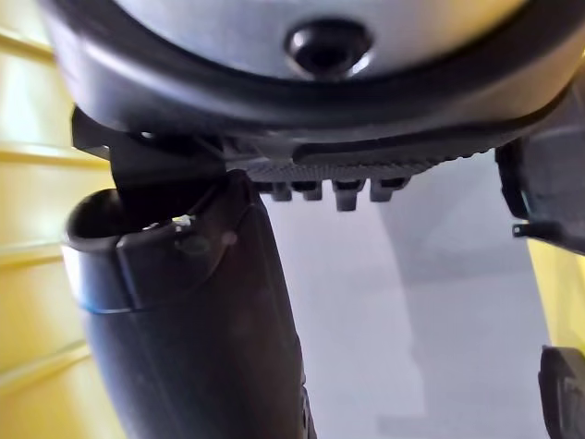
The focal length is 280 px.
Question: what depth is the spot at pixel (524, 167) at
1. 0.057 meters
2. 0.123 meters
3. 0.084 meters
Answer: 2

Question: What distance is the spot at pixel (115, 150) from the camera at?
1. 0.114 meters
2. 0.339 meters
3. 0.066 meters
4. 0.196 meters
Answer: 3

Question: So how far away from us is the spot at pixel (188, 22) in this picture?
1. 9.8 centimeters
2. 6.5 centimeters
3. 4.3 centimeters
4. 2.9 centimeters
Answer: 2

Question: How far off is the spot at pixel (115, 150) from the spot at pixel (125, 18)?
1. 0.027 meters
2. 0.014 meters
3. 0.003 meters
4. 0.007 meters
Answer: 1

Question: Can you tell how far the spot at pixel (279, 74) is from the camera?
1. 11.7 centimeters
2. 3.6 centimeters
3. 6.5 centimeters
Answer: 3

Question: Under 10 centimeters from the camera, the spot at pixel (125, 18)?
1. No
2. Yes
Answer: 2

